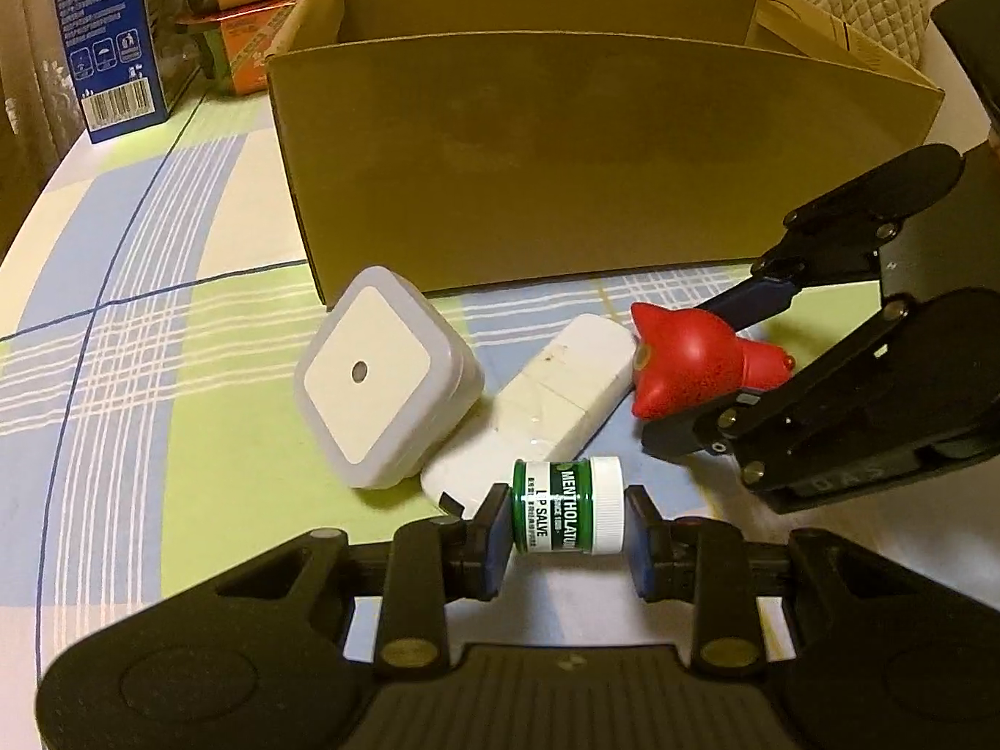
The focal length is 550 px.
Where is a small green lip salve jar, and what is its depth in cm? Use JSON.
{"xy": [567, 505], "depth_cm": 14.1}
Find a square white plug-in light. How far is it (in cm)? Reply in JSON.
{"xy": [379, 368], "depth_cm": 17.5}
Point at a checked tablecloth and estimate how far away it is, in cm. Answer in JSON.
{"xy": [144, 338], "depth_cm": 21.7}
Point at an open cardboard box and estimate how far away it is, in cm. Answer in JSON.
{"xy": [583, 155], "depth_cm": 21.3}
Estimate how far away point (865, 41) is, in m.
0.267
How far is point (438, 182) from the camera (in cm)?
20.5
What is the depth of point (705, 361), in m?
0.201
